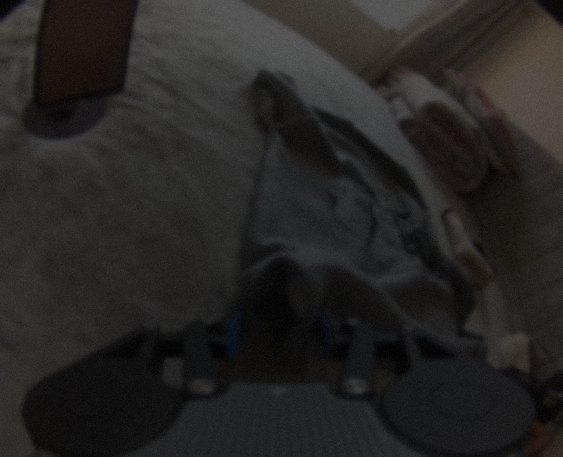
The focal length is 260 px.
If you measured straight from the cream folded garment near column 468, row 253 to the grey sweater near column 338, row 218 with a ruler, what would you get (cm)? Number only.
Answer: 45.2
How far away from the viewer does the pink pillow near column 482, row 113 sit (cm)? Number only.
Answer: 78.6
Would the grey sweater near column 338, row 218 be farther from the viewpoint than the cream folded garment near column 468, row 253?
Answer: no
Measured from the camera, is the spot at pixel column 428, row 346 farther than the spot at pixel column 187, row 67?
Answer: no
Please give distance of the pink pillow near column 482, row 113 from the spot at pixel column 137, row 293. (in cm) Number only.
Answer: 134.3
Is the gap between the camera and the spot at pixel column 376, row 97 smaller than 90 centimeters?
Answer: no
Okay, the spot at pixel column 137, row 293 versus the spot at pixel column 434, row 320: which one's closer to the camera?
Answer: spot at pixel column 137, row 293
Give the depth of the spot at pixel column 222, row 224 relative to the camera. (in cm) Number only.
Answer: 18.4
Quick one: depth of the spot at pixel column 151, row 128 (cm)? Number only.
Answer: 18.8
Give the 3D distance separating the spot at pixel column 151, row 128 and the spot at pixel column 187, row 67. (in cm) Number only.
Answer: 15.8
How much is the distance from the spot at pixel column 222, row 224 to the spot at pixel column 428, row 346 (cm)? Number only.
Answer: 15.1
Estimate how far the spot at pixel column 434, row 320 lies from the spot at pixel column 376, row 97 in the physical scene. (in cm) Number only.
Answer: 121.7
